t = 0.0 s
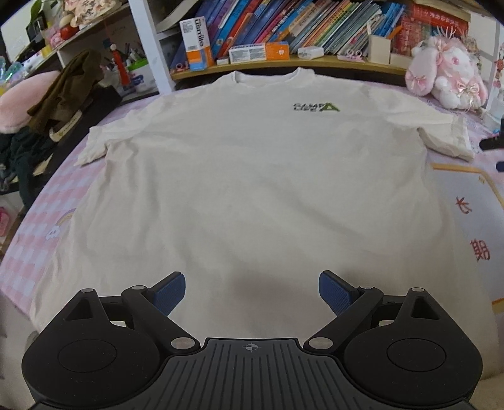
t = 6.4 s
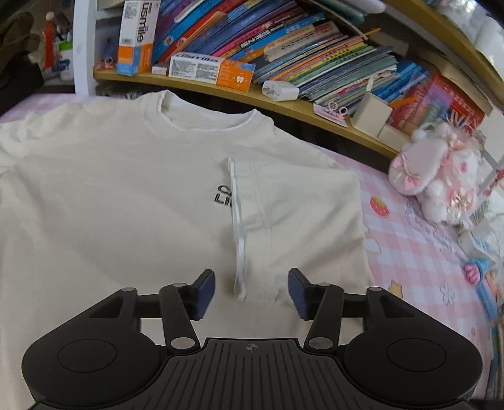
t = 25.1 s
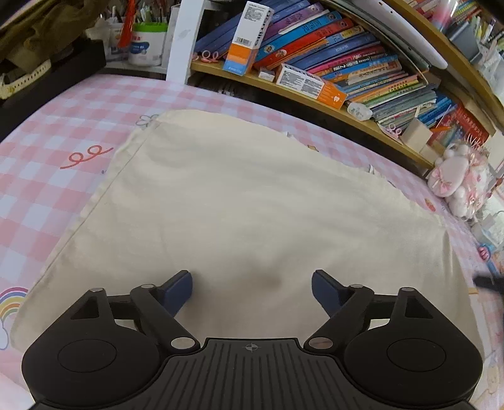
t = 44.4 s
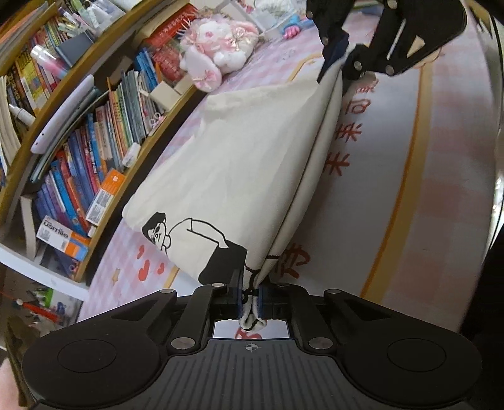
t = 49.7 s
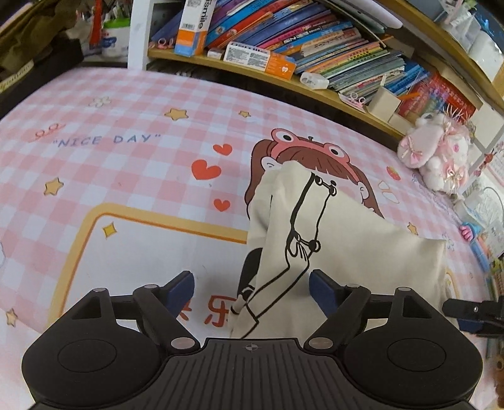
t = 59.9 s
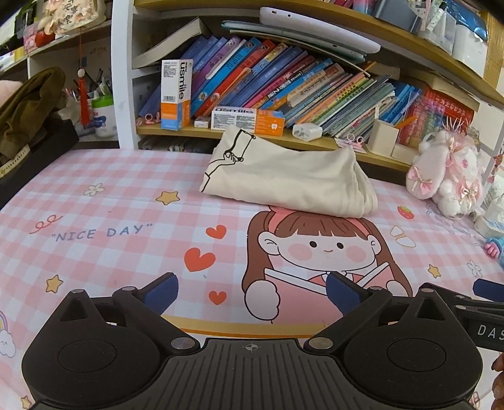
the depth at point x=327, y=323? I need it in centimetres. 19.8 cm
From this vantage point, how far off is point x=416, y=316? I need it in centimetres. 6.5 cm
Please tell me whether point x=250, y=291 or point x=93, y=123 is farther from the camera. point x=93, y=123
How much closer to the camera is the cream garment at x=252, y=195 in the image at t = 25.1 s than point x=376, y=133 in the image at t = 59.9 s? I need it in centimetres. 20.1 cm
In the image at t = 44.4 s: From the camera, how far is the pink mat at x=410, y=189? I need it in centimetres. 13.1 cm
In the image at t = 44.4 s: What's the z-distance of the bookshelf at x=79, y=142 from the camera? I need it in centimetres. 45.1 cm
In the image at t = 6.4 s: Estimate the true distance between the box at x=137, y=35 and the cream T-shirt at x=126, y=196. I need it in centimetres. 28.9 cm
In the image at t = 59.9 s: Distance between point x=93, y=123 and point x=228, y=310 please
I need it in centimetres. 55.9 cm
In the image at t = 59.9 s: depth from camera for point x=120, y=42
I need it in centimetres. 29.6 cm
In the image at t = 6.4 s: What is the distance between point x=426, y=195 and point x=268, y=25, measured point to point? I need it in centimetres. 39.7 cm
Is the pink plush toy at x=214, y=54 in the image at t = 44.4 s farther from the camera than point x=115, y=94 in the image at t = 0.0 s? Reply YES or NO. NO
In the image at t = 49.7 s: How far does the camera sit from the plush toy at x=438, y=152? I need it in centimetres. 38.2 cm
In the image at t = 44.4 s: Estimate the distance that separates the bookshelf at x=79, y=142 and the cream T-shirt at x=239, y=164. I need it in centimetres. 48.7 cm
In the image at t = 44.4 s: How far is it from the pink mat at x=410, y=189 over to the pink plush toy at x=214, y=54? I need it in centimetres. 52.1 cm
